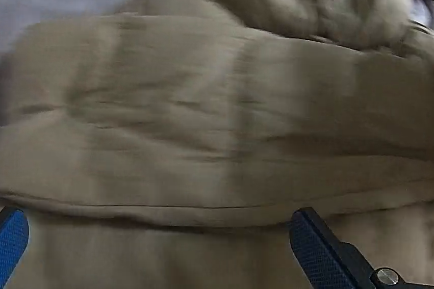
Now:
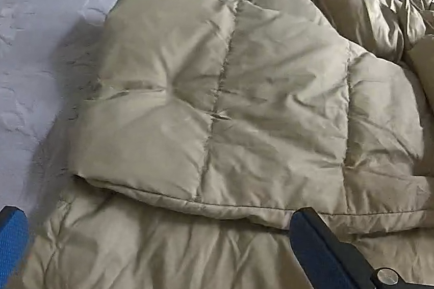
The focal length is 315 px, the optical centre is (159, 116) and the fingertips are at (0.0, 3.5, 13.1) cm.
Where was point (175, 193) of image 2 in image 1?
[61, 199]
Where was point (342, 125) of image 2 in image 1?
[225, 117]
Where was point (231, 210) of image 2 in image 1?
[109, 209]
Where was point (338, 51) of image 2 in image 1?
[226, 43]
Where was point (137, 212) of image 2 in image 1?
[42, 218]
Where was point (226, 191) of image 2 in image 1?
[103, 193]
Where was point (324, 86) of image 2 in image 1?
[207, 82]
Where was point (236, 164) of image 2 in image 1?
[111, 168]
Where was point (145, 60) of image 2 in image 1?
[37, 86]
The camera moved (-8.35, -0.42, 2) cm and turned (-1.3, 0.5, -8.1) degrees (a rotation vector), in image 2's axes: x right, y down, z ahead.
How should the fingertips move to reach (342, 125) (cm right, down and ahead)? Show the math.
In image 1: (225, 117)
Lens distortion: too large to triangulate
Depth by eye ≈ 19.2 cm
Right of the camera ≈ 12.7 cm
Down from the camera ≈ 0.6 cm
From the fingertips = (right, down, depth) - fingertips = (12.7, 0.6, 19.2) - (0.0, 3.5, 13.1) = (12.7, -2.9, 6.1) cm
Would the fingertips close on that exact spot? no
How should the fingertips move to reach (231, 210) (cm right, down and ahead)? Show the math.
In image 1: (109, 209)
Lens distortion: small
Corrected for the turn = (109, 209) rotated by (1.3, -0.5, 8.1) degrees = (94, 193)
Disparity in x = 94 - 231 = -137 px
Pixels from centre = 94 - 159 = -65 px
Depth = (focal length · move right - pixels from centre · move ahead) / disparity = (315 · (-8.35) - (-65) · 2) / (-137) = (-2630.25 - (-130)) / (-137) = -2500.25 / (-137) = 18.2 cm
Right of the camera ≈ 4.4 cm
Down from the camera ≈ 5.7 cm
From the fingertips = (right, down, depth) - fingertips = (4.4, 5.7, 18.2) - (0.0, 3.5, 13.1) = (4.4, 2.2, 5.1) cm
Would the fingertips close on that exact spot? no
